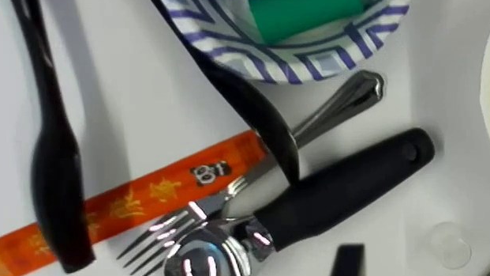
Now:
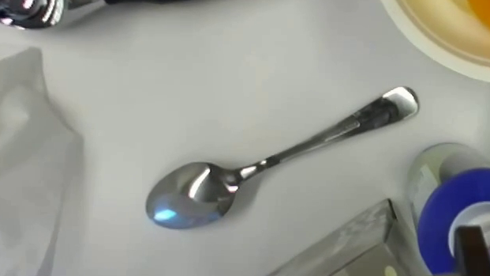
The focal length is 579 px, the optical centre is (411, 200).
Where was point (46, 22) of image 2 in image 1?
out of view
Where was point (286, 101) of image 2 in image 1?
[438, 268]
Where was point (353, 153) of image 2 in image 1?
out of view
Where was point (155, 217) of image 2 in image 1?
out of view
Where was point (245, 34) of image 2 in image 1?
[388, 227]
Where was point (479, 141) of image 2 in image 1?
out of view
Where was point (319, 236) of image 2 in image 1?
out of view
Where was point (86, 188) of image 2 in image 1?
out of view
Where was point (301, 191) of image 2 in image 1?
out of view
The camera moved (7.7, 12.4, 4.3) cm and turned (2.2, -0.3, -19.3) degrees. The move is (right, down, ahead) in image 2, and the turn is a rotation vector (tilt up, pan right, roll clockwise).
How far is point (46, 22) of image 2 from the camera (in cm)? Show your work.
Same point in image 1: out of view, so can't triangulate
Depth ≈ 31.5 cm
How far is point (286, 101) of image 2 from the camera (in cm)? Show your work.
Same point in image 1: (438, 268)
Lens distortion: small
Without the rotation = (438, 268) rotated by (-2.2, 0.3, 19.3) degrees = (413, 296)
Disparity in y = 296 − 101 = 195 px
Pixels from centre = 296 − 200 = 96 px
Depth = (focal length × move down − pixels from centre × move ahead) / disparity = (579 × 12.4 − 96 × 4.3) / 195 = (7179.6 − 412.8) / 195 = 6766.8 / 195 = 34.7 cm
